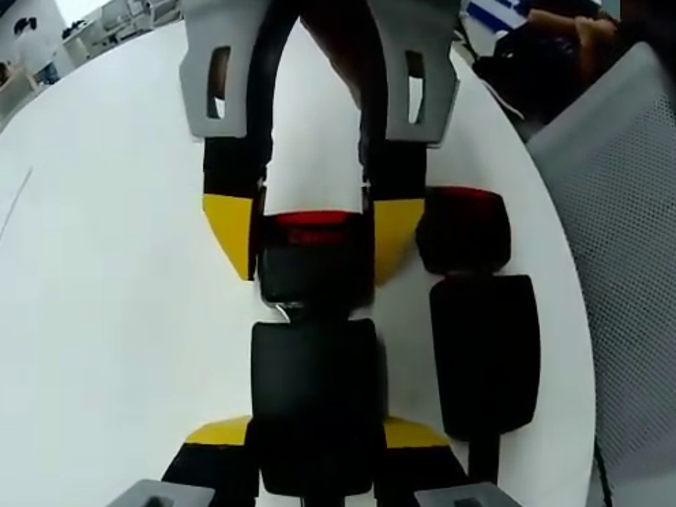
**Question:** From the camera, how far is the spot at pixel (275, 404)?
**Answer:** 9.5cm

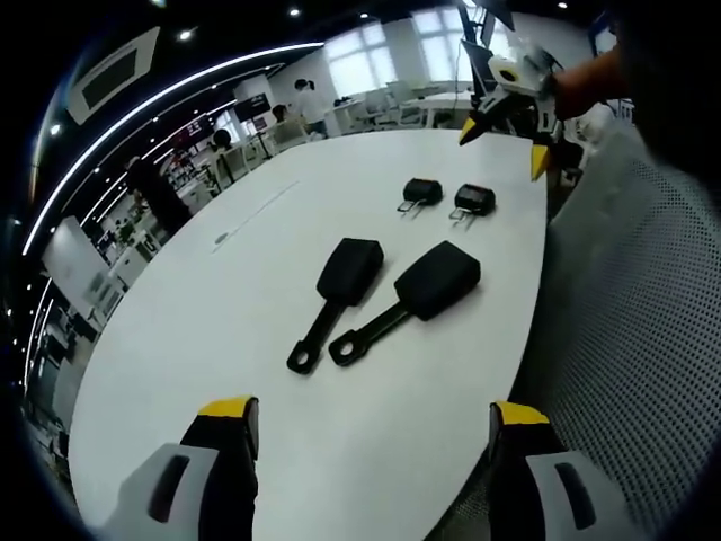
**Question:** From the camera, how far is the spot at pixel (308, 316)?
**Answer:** 24.4cm

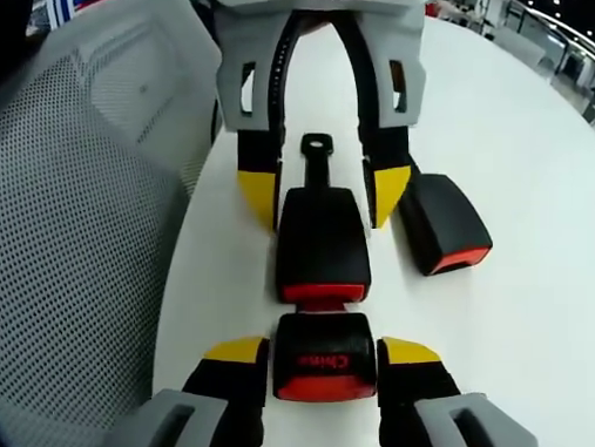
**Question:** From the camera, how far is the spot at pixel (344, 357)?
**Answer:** 10.1cm

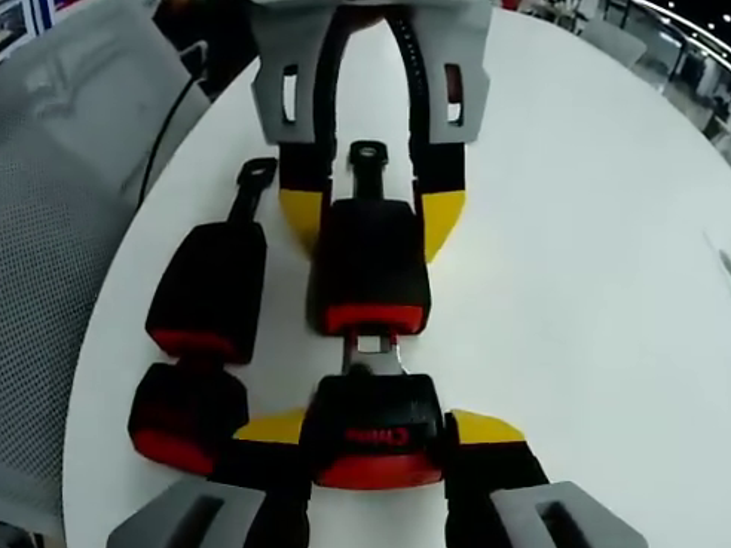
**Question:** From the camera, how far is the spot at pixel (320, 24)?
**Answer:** 9.2cm

